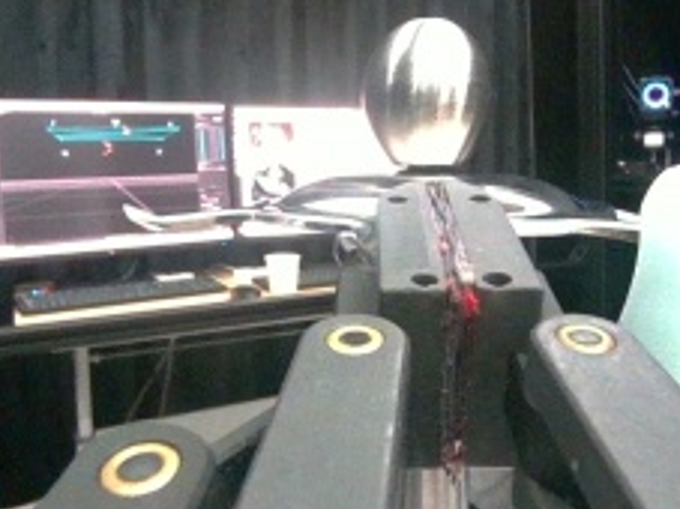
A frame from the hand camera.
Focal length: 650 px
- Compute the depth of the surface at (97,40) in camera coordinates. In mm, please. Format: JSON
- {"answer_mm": 1858}
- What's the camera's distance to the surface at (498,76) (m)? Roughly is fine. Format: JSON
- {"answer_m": 2.49}
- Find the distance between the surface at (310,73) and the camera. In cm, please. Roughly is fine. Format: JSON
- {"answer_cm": 215}
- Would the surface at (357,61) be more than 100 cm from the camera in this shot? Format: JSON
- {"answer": true}
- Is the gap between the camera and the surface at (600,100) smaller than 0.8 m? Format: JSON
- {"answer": false}
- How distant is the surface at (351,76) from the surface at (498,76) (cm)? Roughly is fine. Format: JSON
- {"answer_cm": 65}
